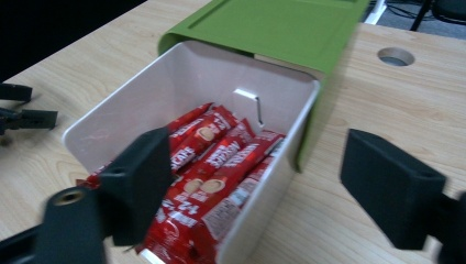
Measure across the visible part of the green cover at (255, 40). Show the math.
Physical size ≈ 14.9 cm
Endpoints: (161, 40), (347, 40)
Apparent size = 347 − 161 = 186 px
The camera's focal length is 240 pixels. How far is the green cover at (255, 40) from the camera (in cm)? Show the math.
Depth = focal length × physical size / apparent size = 240 × 14.9 / 186 = 19.2 cm
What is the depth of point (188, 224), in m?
0.13
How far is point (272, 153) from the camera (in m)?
0.21
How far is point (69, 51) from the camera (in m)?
0.46
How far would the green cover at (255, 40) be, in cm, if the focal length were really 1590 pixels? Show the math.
Depth = focal length × physical size / apparent size = 1590 × 14.9 / 186 = 127.4 cm
